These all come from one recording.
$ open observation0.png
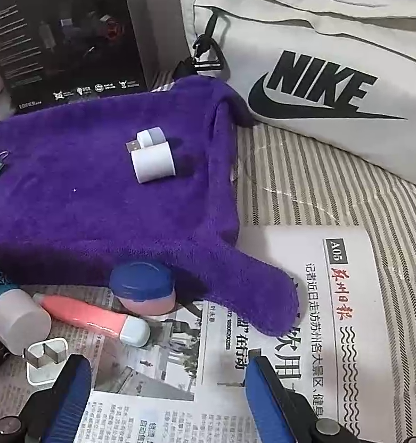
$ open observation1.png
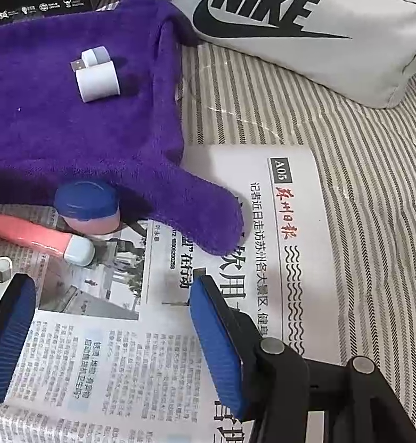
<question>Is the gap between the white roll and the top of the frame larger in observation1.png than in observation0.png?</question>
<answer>no</answer>
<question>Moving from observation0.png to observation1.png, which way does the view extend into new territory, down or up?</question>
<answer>down</answer>
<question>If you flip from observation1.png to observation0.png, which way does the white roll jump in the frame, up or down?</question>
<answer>down</answer>
